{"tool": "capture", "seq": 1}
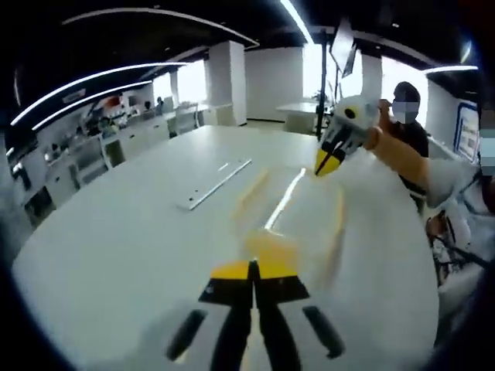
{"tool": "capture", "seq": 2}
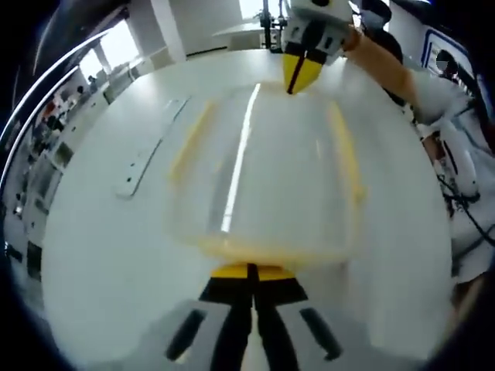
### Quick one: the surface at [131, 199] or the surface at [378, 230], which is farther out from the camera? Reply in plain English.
The surface at [131, 199], I'd say.

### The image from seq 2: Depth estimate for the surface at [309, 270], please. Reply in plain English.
It's 142 mm away.

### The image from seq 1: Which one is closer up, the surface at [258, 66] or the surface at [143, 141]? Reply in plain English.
Closer: the surface at [143, 141]

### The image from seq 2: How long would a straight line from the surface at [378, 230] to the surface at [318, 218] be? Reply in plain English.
roughly 85 mm

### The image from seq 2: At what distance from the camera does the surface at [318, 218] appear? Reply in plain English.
About 168 mm.

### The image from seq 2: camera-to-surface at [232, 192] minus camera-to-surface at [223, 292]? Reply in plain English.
It's 125 mm deeper.

